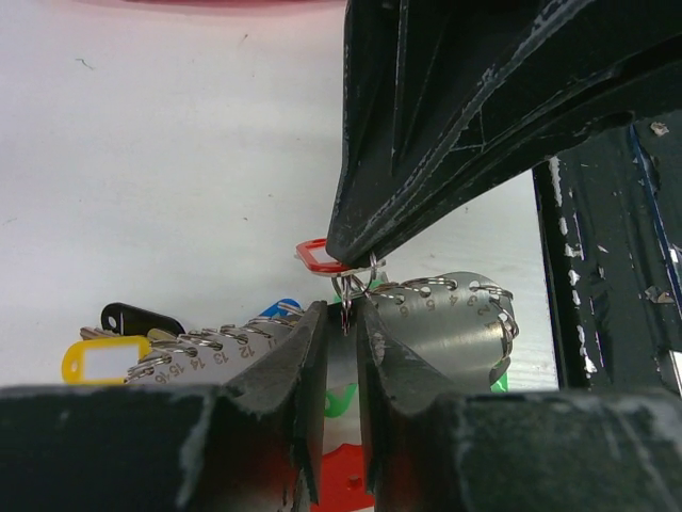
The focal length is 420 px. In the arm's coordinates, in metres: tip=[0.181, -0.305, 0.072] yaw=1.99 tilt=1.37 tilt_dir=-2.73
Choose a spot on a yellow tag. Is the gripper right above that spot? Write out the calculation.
Yellow tag: pixel (100, 362)
Where the gripper would land: (339, 353)
Gap right in the picture ≈ -0.108 m
Gap up in the picture ≈ -0.007 m
Picture right, in the arm's axes = (cos(yaw), sin(yaw)) = (cos(1.99), sin(1.99)) = (-0.407, 0.913)
Picture up, in the arm's axes = (-sin(yaw), cos(yaw)) = (-0.913, -0.407)
Move = gap right × picture right + gap up × picture up = -0.108 × (-0.407, 0.913) + (-0.007) × (-0.913, -0.407) = (0.050, -0.096) m
New position = tip + move = (0.181, -0.305) + (0.050, -0.096) = (0.231, -0.401) m
Length of the move = √(0.050² + (-0.096)²) = 0.108 m
Lined up (within 0.02 m)? 0.108 ≥ 0.02, so no
